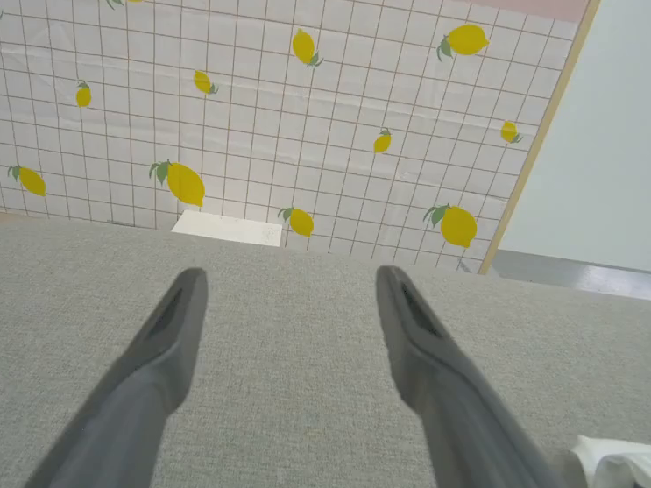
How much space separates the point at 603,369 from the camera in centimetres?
33.5

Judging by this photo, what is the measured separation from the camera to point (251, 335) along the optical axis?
0.291 metres

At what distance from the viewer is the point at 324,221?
91.7cm

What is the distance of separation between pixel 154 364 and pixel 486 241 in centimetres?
94.6

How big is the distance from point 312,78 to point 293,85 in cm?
3.5

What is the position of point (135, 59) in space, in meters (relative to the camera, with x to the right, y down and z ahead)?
(-0.343, -0.336, 0.745)

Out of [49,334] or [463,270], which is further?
[463,270]

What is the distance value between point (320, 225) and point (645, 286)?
921 mm

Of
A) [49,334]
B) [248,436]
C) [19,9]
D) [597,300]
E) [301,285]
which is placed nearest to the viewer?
[248,436]

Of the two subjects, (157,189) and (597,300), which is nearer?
(597,300)

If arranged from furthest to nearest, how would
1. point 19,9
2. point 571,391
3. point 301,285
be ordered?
1. point 19,9
2. point 301,285
3. point 571,391

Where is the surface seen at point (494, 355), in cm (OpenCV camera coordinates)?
(12.0, 8.0, 32.3)

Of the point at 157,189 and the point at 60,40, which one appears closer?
the point at 60,40

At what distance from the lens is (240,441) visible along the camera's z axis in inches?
8.61

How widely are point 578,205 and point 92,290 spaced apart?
112.4 centimetres

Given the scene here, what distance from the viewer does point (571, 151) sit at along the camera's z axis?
103.8 centimetres

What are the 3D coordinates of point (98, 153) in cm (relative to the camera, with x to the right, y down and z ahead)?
(-45.9, -18.5, 82.6)

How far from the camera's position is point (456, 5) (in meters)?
0.740

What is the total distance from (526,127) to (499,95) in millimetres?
83

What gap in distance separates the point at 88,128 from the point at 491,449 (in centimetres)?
92.1

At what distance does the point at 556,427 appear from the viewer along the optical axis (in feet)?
0.893

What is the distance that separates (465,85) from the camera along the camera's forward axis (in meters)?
0.800

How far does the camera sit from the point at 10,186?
848 millimetres
